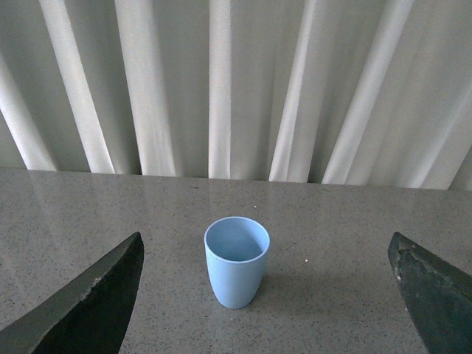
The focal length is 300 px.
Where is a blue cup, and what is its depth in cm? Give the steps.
Position in the image: (237, 240)
Edge pixels: (237, 217), (237, 307)
Apparent size = 307 - 217 = 90 px
Actual size ≈ 11.4 cm
Distance = focal length × actual size / apparent size = 300 × 11.4 / 90 = 38.0 cm
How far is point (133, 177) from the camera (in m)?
0.653
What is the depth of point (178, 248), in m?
0.468
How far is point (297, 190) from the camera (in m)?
0.618
